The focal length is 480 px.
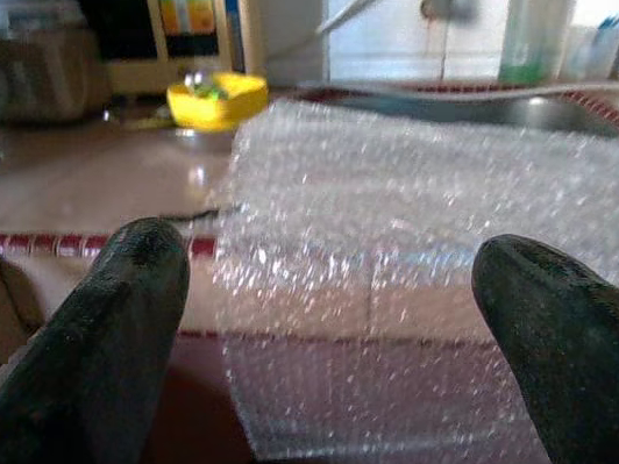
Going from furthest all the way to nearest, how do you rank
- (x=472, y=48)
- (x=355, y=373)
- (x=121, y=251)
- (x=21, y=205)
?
(x=472, y=48) > (x=21, y=205) > (x=355, y=373) > (x=121, y=251)

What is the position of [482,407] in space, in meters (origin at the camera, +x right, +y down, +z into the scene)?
(0.129, 0.131, 0.349)

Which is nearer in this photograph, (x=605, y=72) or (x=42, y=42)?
(x=42, y=42)

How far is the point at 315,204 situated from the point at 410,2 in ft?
1.811

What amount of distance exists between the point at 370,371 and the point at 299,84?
540mm

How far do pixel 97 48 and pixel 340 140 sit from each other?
1.352 feet

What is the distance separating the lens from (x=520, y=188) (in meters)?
0.327

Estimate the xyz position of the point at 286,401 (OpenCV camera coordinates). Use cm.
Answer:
(-1.8, 13.5, 37.2)

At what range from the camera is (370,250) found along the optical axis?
295 millimetres

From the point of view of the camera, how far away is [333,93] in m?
0.725

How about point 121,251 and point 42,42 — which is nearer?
point 121,251

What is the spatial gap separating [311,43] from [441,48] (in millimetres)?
213

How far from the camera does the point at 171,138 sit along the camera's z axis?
1.604ft

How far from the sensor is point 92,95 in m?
0.604

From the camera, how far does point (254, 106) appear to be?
48.7 centimetres

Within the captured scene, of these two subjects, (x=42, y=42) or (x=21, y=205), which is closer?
(x=21, y=205)

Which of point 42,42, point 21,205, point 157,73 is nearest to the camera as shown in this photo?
point 21,205

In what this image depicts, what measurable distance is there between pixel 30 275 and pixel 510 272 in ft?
1.155

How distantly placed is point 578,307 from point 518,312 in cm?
1.5

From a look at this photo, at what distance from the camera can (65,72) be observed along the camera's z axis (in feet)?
1.838

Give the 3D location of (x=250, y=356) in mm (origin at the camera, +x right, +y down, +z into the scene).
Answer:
(-43, 91, 344)

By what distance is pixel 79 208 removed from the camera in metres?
0.381

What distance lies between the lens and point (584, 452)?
2.68 inches
